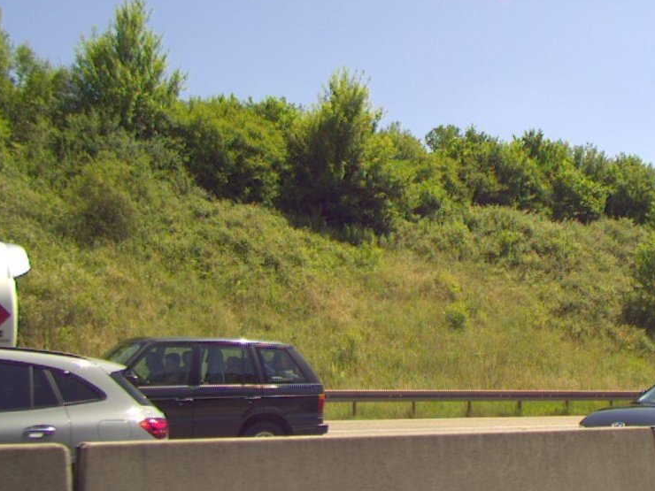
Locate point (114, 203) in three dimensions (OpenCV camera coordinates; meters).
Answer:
(-7.85, -1.45, 32.90)

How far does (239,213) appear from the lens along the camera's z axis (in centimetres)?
3539

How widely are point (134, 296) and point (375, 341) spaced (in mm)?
8354

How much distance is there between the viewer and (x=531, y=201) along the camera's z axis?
160 feet

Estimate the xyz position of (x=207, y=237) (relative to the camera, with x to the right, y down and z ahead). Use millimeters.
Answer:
(-4469, -249, 33022)

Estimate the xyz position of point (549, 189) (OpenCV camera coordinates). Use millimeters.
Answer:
(12743, -3010, 50373)

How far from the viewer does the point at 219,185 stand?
38536 mm

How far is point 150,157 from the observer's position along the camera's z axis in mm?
37042

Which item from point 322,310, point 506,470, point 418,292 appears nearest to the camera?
point 506,470

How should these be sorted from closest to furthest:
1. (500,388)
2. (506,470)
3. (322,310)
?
(506,470)
(500,388)
(322,310)

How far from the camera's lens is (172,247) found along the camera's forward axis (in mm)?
31999

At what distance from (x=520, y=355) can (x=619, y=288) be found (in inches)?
462

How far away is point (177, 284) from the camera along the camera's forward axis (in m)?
29.8

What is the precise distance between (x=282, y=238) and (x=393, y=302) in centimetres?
499

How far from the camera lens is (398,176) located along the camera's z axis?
44.9 metres

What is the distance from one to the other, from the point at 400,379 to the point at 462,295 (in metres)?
9.10

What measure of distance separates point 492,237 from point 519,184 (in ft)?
28.5

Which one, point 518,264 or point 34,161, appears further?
point 518,264

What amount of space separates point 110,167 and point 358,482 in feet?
98.7

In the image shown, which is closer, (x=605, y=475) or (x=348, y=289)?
(x=605, y=475)

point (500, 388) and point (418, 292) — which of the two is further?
point (418, 292)

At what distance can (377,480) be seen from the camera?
4.22 m

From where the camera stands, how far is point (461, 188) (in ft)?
154
